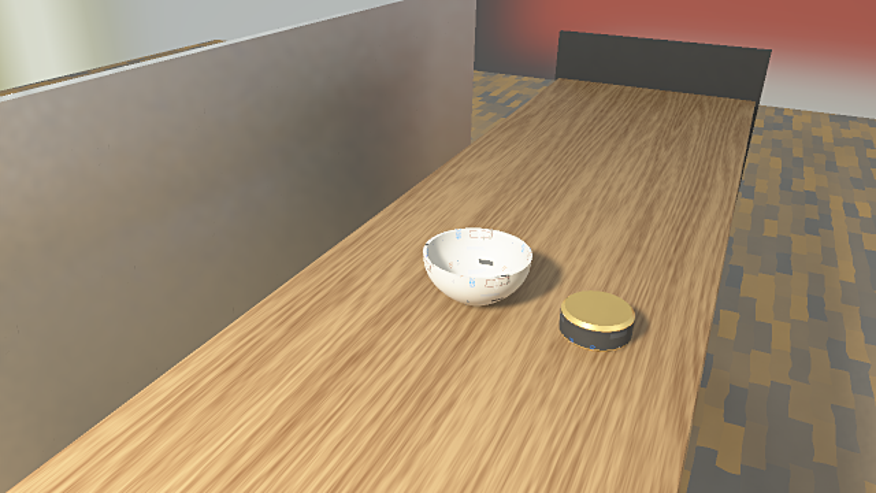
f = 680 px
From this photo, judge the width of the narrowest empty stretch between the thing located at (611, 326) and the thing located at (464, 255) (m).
0.053
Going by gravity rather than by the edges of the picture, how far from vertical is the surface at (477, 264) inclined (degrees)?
44
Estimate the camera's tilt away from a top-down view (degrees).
63
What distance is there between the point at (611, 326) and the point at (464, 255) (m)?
0.233
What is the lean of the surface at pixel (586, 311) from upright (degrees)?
90
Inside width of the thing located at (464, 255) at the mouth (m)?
0.129
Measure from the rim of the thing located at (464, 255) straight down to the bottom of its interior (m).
0.060
